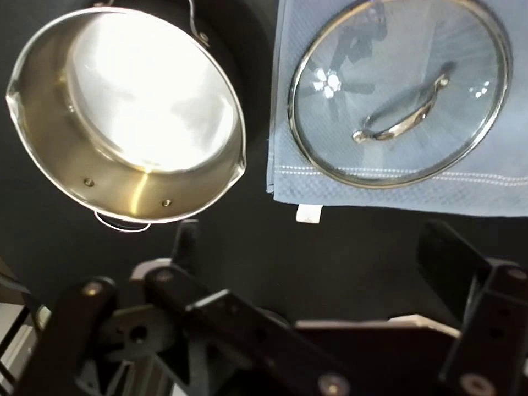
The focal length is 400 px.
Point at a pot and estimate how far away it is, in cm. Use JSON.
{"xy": [122, 100], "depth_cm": 53.5}
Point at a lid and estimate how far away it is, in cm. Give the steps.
Location: (399, 88)
Edge pixels: (290, 93), (505, 93)
Size in the image = 505 - 290 = 215 px
Actual size ≈ 25.2 cm
Depth = focal length · actual size / size in the image = 400 · 25.2 / 215 = 46.9 cm
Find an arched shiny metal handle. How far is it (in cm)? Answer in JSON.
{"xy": [413, 119], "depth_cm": 43.9}
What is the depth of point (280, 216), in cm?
63.4
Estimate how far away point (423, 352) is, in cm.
8.8
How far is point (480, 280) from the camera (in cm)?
12.3
